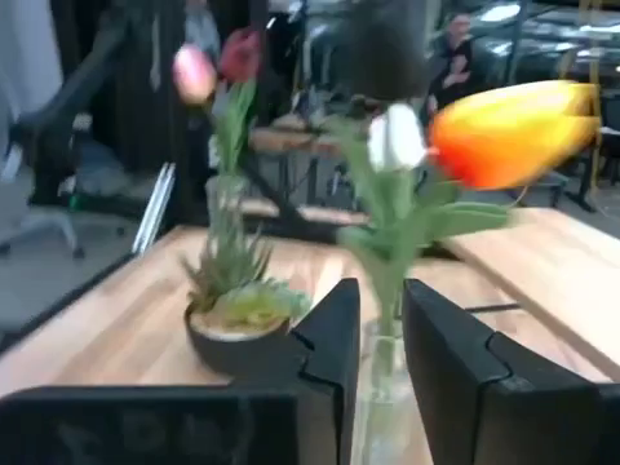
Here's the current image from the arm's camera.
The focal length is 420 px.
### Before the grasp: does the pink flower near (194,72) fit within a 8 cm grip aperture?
Yes

